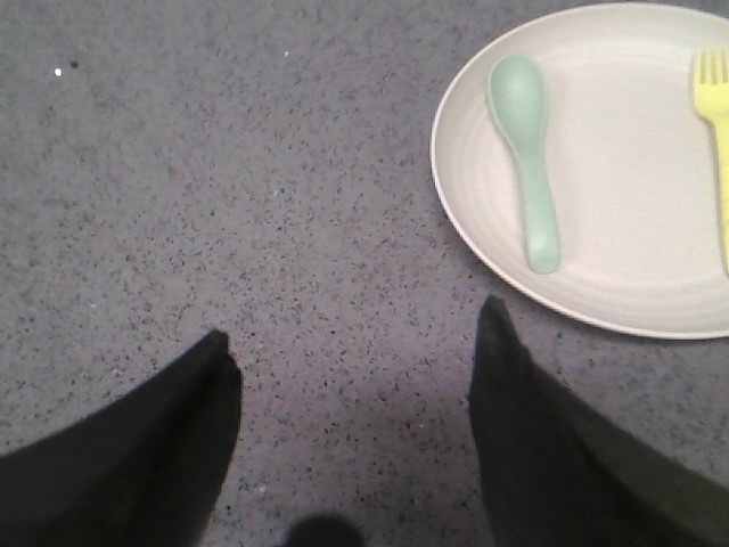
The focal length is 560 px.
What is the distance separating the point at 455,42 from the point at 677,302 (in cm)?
23.4

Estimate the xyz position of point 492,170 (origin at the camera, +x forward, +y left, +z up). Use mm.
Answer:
(346, -79, 48)

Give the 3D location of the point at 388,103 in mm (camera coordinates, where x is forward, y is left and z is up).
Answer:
(388, -16, 101)

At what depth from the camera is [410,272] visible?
0.32m

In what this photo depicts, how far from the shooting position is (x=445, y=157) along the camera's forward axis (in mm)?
331

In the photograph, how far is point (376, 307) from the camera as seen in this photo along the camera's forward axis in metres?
0.31

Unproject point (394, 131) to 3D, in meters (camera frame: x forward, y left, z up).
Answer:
(0.375, -0.020, 0.078)

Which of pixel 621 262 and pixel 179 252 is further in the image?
pixel 179 252

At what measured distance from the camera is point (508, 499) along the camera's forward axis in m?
0.09

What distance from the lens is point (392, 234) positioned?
0.34 metres

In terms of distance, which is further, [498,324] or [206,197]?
[206,197]

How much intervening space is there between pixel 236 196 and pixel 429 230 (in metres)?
0.13

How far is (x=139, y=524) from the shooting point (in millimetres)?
74

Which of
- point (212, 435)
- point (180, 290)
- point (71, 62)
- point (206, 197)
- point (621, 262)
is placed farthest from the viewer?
point (71, 62)

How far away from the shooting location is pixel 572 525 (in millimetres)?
75

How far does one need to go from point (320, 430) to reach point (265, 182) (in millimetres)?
166

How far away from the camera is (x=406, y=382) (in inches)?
11.43

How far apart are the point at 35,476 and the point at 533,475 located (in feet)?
0.23

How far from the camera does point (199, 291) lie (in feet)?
1.10

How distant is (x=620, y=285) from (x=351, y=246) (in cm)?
15.0

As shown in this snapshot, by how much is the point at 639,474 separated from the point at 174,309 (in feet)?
0.99

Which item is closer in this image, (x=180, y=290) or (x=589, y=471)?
(x=589, y=471)

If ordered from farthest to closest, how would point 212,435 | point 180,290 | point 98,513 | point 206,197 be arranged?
point 206,197, point 180,290, point 212,435, point 98,513
